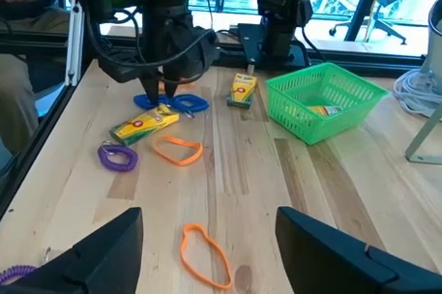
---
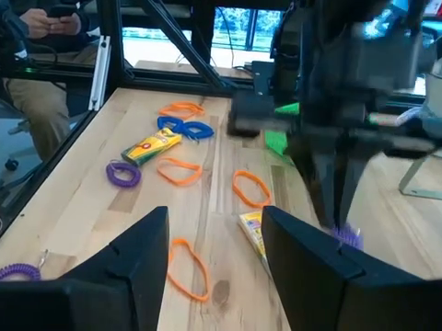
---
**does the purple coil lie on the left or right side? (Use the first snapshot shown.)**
left

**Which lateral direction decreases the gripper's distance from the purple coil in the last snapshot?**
left

